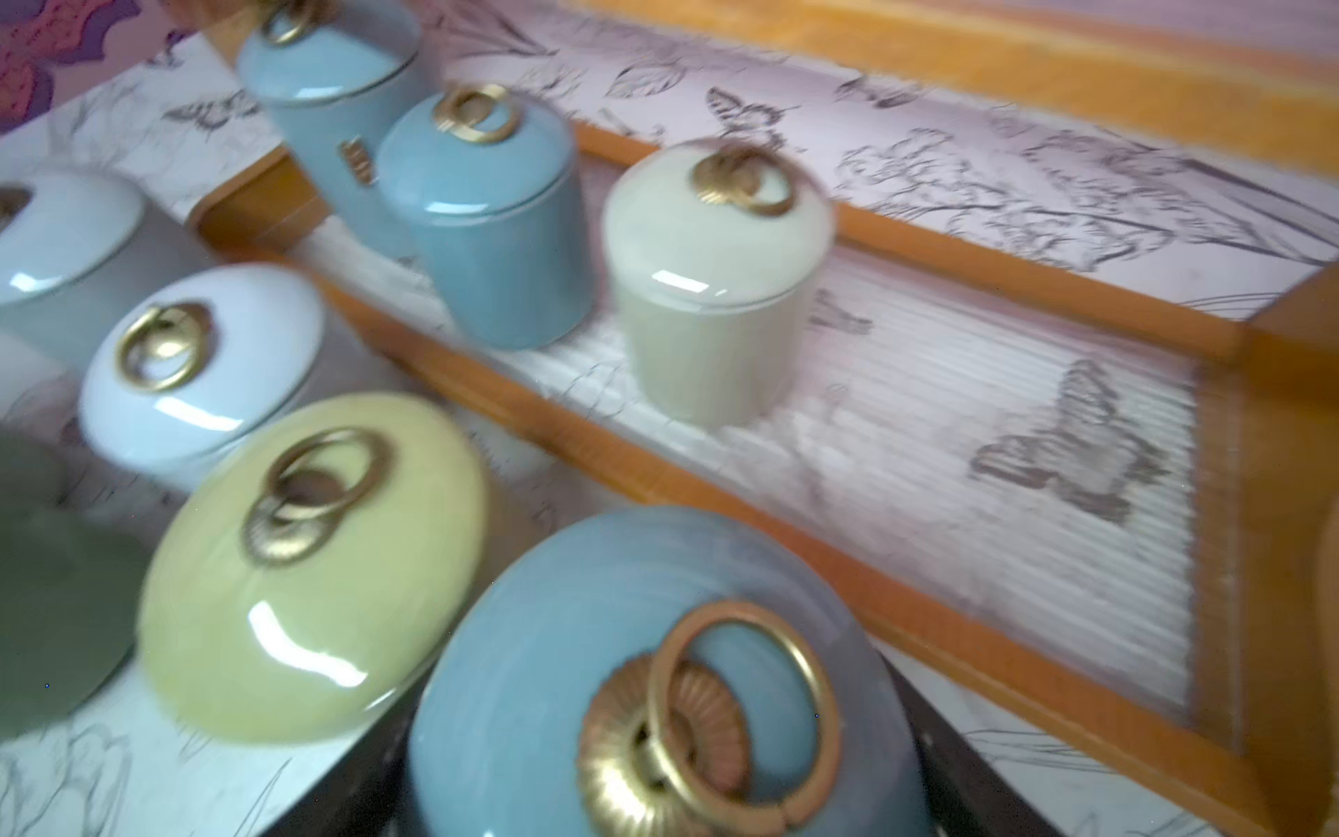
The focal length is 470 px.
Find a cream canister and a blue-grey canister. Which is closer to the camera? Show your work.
Cream canister: at (718, 216), depth ≈ 14.1 cm
Blue-grey canister: at (476, 158), depth ≈ 16.3 cm
Comparison: 14.1 < 16.3
Closer to the camera: cream canister
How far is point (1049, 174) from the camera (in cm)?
29.2
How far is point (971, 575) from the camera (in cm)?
18.4
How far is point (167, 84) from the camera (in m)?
0.402
